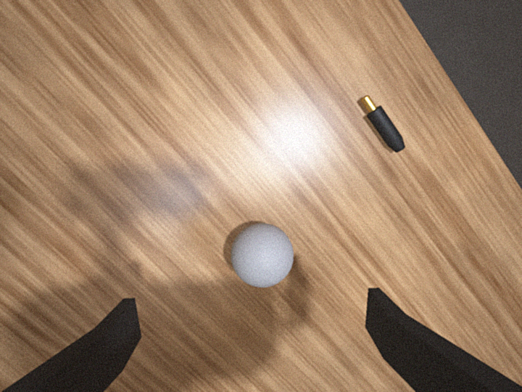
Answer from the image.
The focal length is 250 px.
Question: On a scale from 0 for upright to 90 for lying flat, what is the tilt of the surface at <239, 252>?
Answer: 38°.

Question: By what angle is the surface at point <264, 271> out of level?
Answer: 8°.

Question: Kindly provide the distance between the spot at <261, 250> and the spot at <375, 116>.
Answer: 11.2 cm.

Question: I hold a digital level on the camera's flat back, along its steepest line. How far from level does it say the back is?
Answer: 10°.

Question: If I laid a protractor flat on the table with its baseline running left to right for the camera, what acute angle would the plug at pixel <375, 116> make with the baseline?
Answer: 51°.

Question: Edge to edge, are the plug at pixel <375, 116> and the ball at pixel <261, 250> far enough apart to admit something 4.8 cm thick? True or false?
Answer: True.

